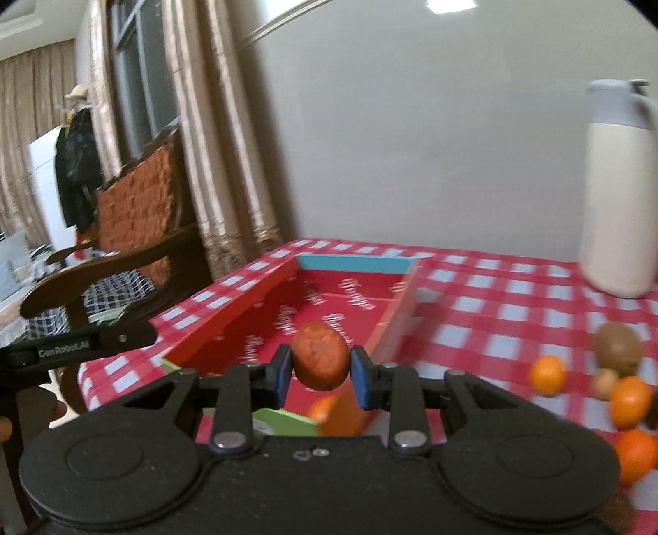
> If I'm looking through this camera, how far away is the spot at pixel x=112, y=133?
~1.424 m
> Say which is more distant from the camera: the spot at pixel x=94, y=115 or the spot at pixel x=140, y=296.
The spot at pixel x=94, y=115
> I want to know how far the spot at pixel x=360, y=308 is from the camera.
~0.360 m
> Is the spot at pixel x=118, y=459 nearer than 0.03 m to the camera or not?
No
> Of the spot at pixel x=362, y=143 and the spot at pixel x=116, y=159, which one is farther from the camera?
The spot at pixel x=116, y=159
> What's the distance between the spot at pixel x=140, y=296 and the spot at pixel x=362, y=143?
~0.813 m
